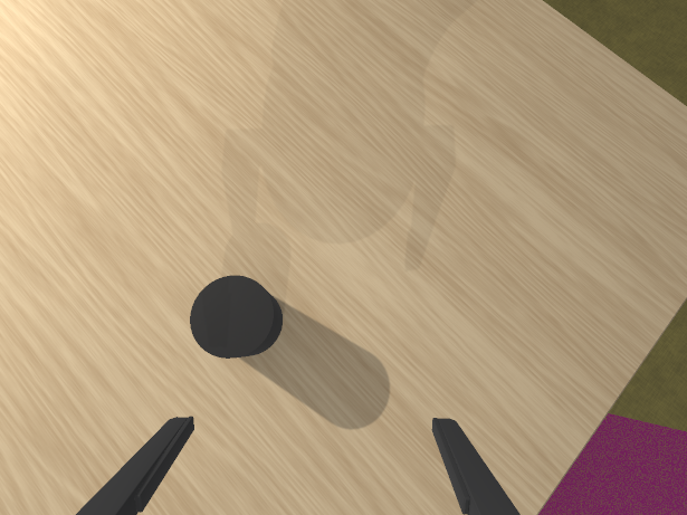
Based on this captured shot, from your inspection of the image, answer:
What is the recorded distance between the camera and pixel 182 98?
0.210 meters

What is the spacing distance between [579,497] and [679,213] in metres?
0.580

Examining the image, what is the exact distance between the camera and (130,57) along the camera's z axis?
216 millimetres

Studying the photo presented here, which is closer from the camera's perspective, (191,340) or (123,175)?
(191,340)

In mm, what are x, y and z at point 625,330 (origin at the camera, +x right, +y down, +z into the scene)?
(158, 41, 188)

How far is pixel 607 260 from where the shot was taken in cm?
19.8

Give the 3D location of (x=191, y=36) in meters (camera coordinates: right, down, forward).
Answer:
(-0.102, -0.148, 0.223)

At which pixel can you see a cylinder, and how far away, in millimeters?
(235, 317), 145 millimeters

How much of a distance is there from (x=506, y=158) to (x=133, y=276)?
0.758 feet

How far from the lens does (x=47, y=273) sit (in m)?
0.178

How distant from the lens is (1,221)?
0.184m

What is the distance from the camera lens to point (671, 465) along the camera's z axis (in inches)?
19.12

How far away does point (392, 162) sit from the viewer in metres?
0.207

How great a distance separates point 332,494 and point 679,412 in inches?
41.15

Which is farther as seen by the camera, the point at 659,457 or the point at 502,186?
the point at 659,457

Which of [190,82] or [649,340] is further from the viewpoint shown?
[190,82]

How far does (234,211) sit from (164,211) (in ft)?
0.127

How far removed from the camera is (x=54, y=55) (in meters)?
0.213
